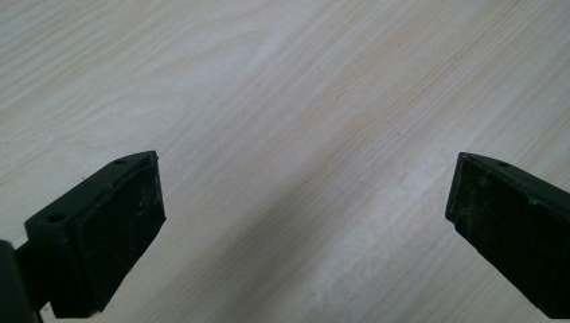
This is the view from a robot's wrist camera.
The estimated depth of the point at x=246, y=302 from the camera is 15.2 cm.
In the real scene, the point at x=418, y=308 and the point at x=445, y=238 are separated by 4.2 cm, point to point.
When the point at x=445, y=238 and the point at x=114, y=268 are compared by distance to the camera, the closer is the point at x=114, y=268.
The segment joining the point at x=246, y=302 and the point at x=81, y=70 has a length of 15.9 cm.
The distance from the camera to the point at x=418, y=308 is 15.8 cm.
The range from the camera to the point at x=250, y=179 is 16.3 cm.
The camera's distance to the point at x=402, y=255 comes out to 16.3 cm.
